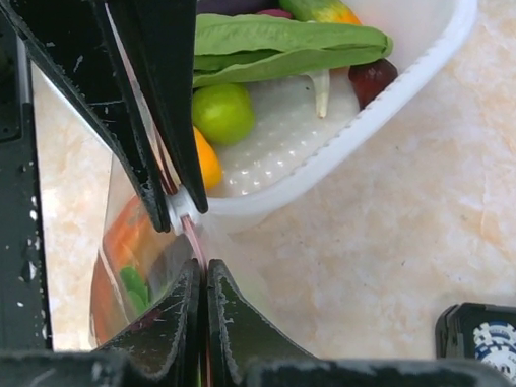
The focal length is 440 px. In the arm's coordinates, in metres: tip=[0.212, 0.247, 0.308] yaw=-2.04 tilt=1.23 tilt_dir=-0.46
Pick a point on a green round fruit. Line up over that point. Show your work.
Green round fruit: pixel (224, 119)
Where the gripper would land: (215, 337)
Gap right in the picture ≈ 0.010 m
Gap up in the picture ≈ 0.204 m
Picture right, in the arm's axes = (cos(yaw), sin(yaw)) = (cos(-2.04), sin(-2.04)) = (-0.452, -0.892)
Picture up, in the arm's axes = (-sin(yaw), cos(yaw)) = (0.892, -0.452)
Move = gap right * picture right + gap up * picture up = 0.010 * (-0.452, -0.892) + 0.204 * (0.892, -0.452) = (0.177, -0.101) m
New position = tip + move = (0.212, 0.247) + (0.177, -0.101) = (0.389, 0.146) m
Distance to move = sqrt(0.177^2 + (-0.101)^2) = 0.204 m
Lined up before moving (within 0.02 m)? 0.204 >= 0.02, so no
